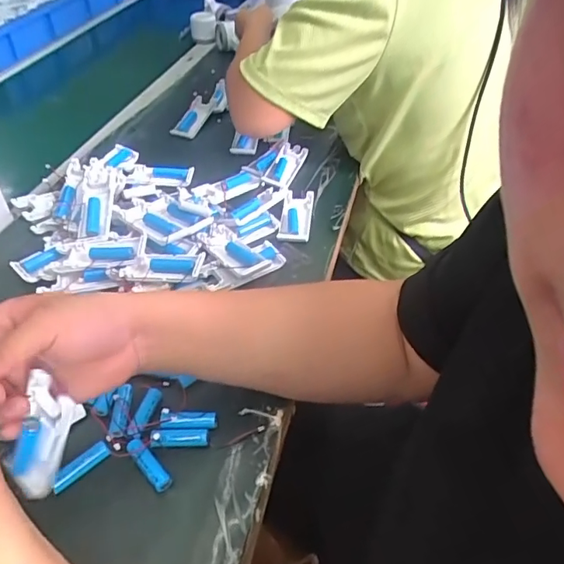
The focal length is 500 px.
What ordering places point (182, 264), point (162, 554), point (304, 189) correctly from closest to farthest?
1. point (162, 554)
2. point (182, 264)
3. point (304, 189)

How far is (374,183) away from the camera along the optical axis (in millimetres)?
746

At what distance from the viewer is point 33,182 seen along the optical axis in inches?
61.51

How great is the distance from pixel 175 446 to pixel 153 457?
0.021m

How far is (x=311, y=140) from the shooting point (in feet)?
2.632

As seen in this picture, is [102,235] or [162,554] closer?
[162,554]

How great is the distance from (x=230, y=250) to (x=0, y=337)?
260 mm

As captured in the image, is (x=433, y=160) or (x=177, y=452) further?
(x=433, y=160)

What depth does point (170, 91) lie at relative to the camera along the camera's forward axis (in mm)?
948

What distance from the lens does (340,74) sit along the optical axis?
0.598 metres

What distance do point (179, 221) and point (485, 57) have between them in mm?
418

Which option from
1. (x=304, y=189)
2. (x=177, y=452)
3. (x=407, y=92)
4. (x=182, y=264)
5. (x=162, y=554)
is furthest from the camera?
(x=304, y=189)

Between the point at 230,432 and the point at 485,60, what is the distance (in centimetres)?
52.7

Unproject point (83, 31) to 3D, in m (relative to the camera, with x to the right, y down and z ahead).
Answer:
(-0.465, -0.587, 1.178)

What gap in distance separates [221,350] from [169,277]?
16.3cm

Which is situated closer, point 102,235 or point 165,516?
point 165,516

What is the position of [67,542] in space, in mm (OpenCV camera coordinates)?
(-162, 197, 381)

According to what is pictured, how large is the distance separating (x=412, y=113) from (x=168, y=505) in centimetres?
52.7

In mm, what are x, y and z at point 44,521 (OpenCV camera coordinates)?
(-182, 184, 386)

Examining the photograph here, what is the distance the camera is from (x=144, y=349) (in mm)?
379

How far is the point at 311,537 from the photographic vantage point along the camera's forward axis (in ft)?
1.839

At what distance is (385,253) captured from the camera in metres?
0.815

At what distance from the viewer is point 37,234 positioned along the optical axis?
62.9 centimetres
